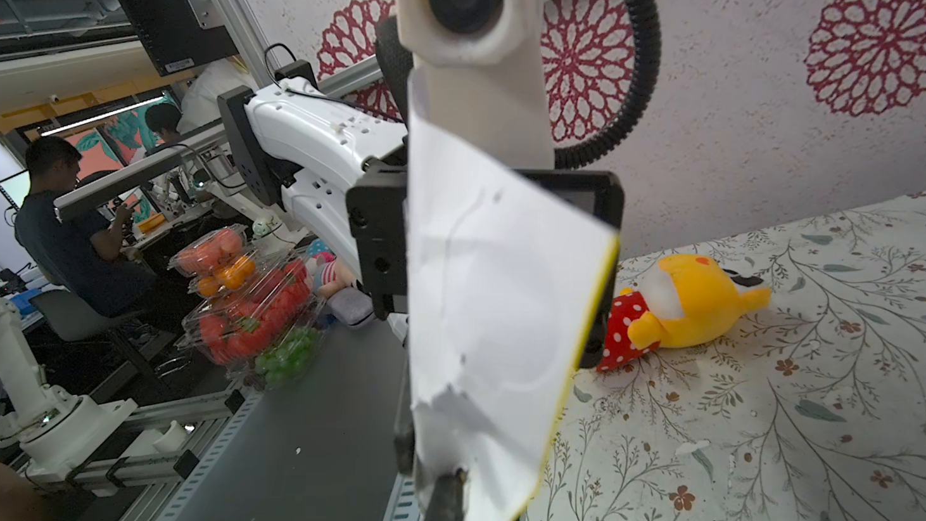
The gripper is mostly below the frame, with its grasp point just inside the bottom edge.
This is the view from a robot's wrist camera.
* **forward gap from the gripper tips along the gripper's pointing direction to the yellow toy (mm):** 297
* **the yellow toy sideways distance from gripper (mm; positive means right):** 221
